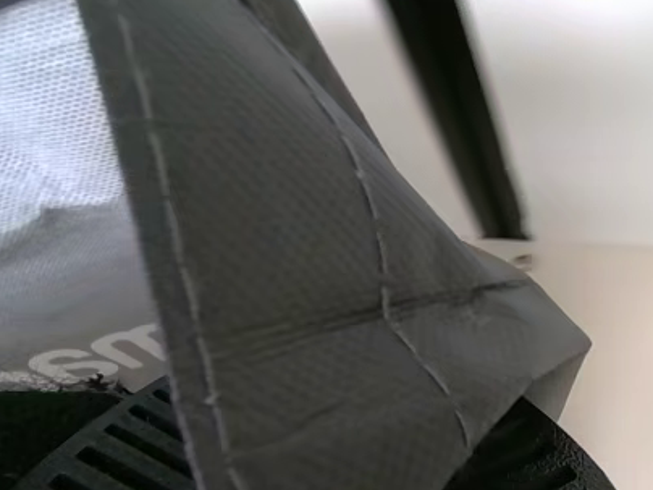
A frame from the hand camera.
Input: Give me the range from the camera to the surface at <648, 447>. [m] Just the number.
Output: 0.356
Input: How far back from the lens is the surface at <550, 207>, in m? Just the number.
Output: 0.412
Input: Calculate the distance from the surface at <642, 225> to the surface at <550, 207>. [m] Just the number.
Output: 0.059
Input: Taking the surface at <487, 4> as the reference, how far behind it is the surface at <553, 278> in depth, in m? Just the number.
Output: 0.155
